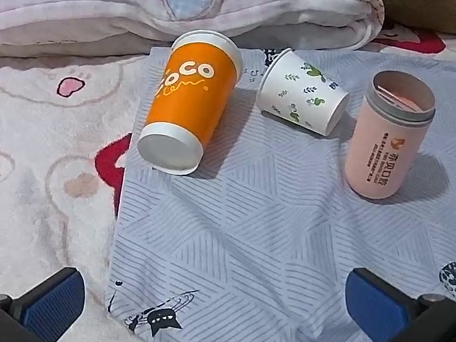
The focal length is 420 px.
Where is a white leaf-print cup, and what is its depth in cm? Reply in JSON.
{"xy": [295, 90], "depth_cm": 42.1}
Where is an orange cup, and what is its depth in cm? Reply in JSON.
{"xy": [203, 70], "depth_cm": 40.9}
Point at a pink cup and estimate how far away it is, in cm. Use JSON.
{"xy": [398, 103], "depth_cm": 32.5}
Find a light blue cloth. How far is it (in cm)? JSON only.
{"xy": [241, 254], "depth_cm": 35.0}
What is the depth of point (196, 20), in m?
0.529
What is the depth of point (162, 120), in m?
0.381
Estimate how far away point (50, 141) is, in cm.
45.4
